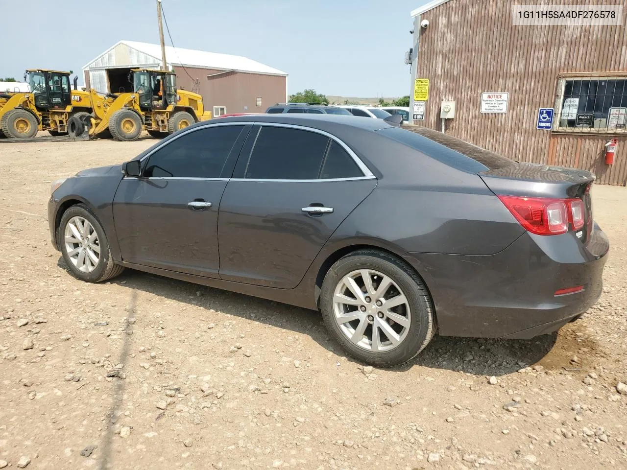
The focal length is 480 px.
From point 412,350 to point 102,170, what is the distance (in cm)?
331

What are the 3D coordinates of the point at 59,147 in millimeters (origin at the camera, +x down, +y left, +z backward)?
(-3212, 9349, -17719)

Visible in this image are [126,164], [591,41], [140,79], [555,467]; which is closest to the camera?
[555,467]

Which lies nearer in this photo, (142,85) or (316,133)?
(316,133)

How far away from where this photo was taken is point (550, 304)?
274cm

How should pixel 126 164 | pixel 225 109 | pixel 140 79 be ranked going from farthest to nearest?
pixel 225 109, pixel 140 79, pixel 126 164

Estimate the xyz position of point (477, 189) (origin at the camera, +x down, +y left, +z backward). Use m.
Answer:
(-0.27, -0.96, -2.83)

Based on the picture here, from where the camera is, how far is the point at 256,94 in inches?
1517

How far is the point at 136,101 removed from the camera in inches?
829

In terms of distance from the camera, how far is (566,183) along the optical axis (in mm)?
2801

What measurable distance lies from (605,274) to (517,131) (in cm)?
813

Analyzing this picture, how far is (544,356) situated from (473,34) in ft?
35.1

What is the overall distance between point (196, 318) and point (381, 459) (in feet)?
6.69

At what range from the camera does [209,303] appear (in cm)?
422

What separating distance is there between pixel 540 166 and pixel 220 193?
2353 mm

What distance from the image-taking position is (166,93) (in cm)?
2161

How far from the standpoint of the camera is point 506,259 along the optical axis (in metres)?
2.73

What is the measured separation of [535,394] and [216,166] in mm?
2746

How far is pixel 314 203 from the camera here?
3260 mm

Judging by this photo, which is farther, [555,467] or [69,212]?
[69,212]

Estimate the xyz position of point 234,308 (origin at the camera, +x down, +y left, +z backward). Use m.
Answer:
(0.63, 0.67, -4.13)

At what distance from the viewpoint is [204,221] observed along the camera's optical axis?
3723mm

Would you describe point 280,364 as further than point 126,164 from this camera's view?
No
